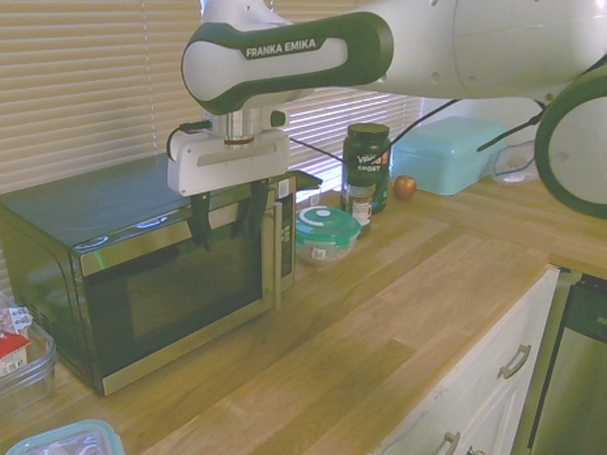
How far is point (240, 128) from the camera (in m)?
0.702
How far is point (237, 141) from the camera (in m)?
0.725
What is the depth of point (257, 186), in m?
0.799
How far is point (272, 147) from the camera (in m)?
0.782
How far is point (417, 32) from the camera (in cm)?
44.2
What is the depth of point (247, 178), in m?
0.769
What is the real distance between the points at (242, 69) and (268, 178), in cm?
28.4
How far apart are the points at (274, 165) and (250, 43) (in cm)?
28.7
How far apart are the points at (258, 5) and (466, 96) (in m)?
0.295
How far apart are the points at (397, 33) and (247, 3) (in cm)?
25.8
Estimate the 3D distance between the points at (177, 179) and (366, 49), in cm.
33.2
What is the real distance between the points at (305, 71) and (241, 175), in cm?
28.4
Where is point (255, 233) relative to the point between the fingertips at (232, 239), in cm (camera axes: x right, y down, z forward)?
3.7, -1.0, 1.5
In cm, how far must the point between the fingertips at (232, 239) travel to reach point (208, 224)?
6.7
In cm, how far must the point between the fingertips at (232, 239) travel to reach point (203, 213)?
8.5
